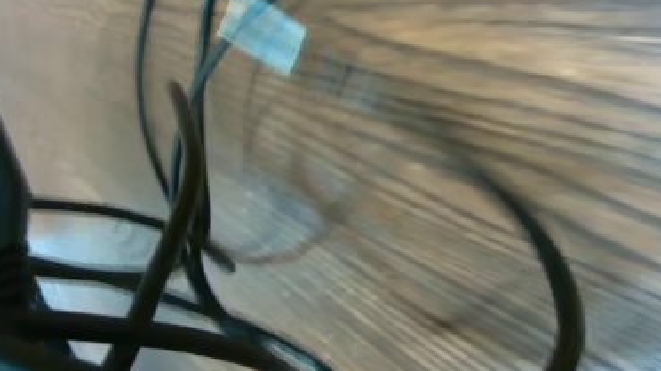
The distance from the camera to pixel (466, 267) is 6.5 in.
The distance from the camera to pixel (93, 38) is 16.9 in.
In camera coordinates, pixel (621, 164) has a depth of 4.8 in.
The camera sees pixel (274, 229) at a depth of 9.9 in.
